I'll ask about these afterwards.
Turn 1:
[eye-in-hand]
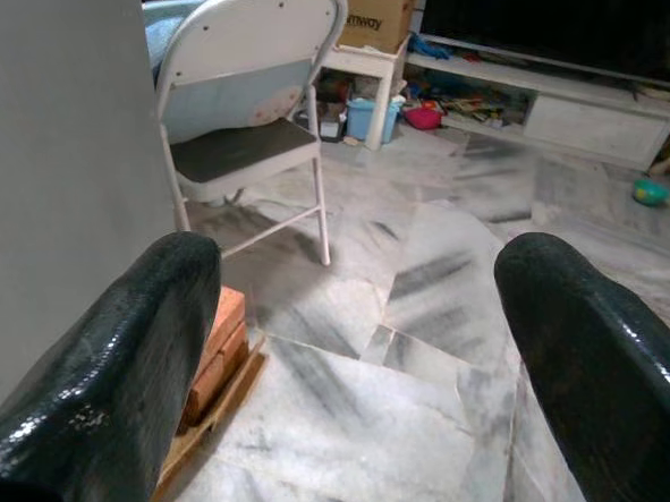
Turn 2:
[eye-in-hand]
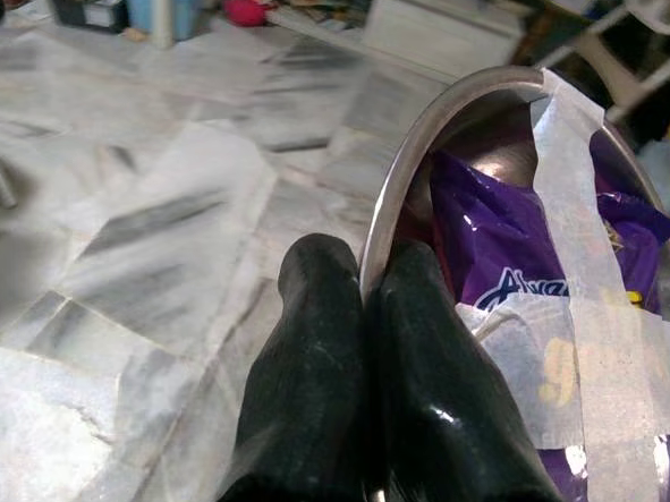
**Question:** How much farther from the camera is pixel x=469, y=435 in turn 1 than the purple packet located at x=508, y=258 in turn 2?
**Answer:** 837 millimetres.

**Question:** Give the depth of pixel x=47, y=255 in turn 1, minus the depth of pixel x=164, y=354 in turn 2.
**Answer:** -367 millimetres.

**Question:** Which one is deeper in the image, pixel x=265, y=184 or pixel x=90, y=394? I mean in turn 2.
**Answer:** Pixel x=265, y=184.

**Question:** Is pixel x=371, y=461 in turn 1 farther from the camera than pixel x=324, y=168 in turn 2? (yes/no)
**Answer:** No.

